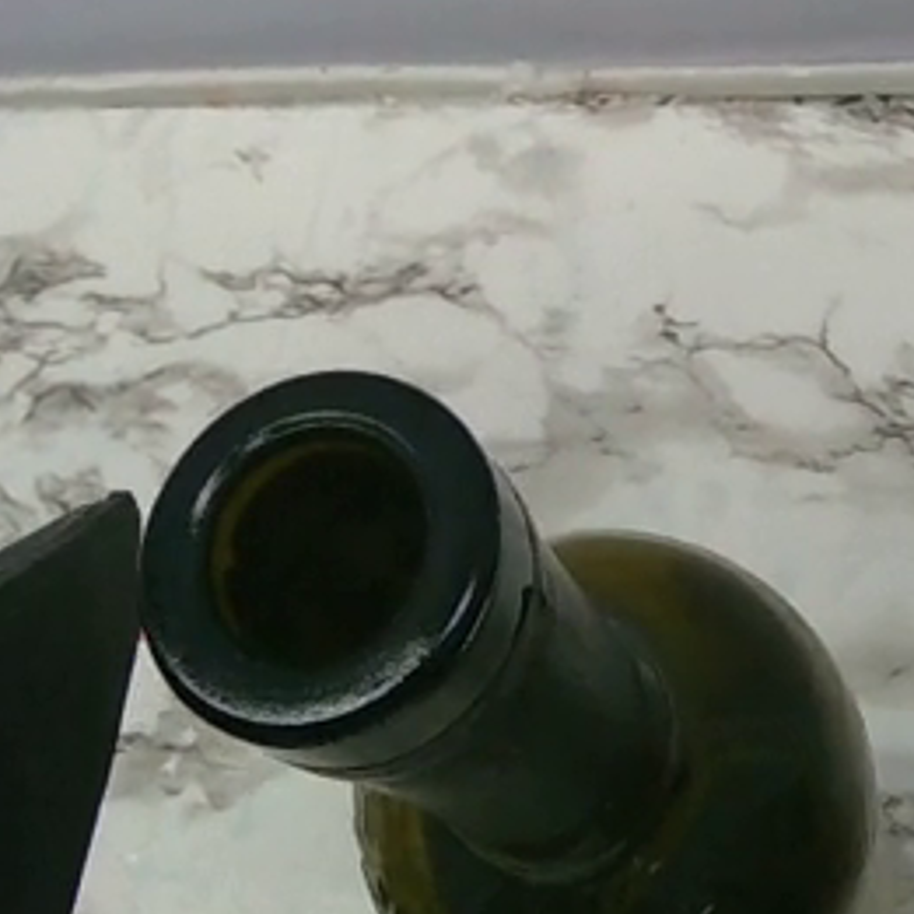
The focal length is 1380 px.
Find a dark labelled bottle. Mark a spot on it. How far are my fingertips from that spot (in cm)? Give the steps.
Where the fingertips would meet: pixel (541, 537), depth ≈ 14.9 cm
Dark labelled bottle: pixel (604, 758), depth ≈ 14.3 cm
Forward = object depth − fingertip depth = 14.3 − 14.9 = -0.6 cm
Right of the fingertips ≈ 0.7 cm
Down from the fingertips ≈ 2.2 cm
Straight-line distance = √(forward² + right² + down²) = √((-0.6)² + 0.7² + 2.2²) = 2.4 cm
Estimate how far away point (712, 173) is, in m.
0.46
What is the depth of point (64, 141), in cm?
52.7
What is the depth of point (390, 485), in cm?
11.2
